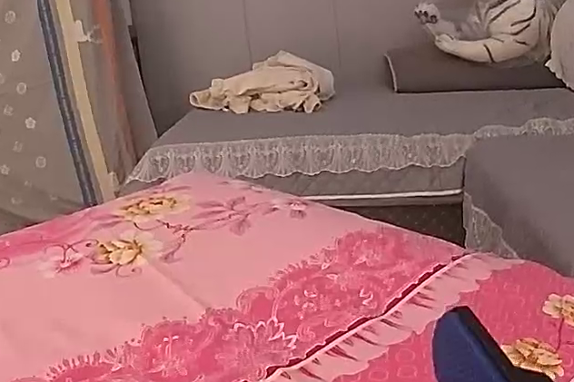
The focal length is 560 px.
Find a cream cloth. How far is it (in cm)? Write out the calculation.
Position in the image: (267, 90)
Endpoints: (210, 82), (335, 81)
Size in the image = sqrt((335 - 210)^2 + (82 - 81)^2) = 125 px
Real size ≈ 47.0 cm
Depth = focal length * real size / size in the image = 560 * 47.0 / 125 = 210.6 cm
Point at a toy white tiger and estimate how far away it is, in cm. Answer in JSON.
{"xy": [494, 13], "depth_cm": 198.3}
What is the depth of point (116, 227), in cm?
74.2
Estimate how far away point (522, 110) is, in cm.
160.0
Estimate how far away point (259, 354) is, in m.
0.423
